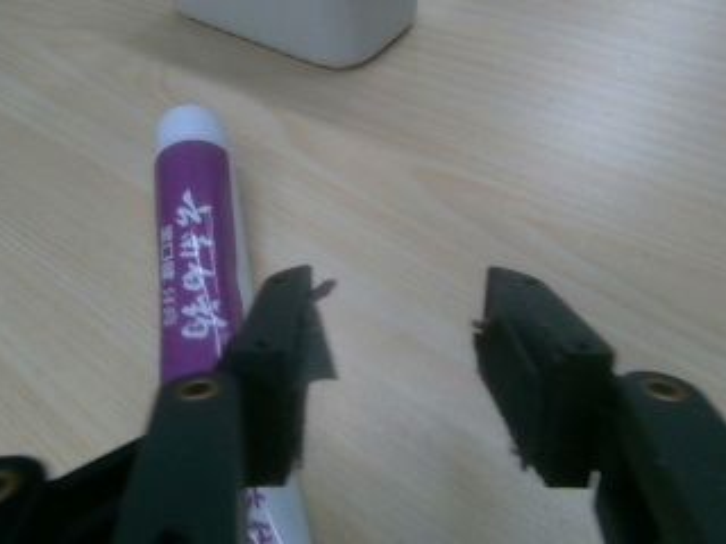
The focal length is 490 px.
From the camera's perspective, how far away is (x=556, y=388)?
72mm

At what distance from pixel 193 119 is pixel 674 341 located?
181 millimetres

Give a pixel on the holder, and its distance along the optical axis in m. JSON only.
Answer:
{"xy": [311, 26], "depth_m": 0.227}

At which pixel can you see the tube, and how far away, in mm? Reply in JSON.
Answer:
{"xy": [191, 266], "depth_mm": 146}

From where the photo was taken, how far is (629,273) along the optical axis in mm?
167

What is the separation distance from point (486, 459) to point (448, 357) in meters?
0.032

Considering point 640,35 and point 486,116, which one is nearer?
point 486,116

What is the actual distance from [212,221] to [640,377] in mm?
126

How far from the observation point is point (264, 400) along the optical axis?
71 mm

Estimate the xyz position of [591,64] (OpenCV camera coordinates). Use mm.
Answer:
(106, -97, 230)

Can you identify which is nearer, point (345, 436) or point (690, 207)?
point (345, 436)

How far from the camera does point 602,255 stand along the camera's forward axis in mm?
172

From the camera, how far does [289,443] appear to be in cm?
7.3

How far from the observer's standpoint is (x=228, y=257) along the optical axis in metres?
0.153

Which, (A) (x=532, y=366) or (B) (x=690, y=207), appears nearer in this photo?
(A) (x=532, y=366)

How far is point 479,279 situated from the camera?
0.561ft

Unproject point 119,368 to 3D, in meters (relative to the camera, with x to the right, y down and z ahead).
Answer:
(-0.082, 0.032, 0.164)

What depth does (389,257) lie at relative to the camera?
179 millimetres

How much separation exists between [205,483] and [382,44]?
0.232 metres
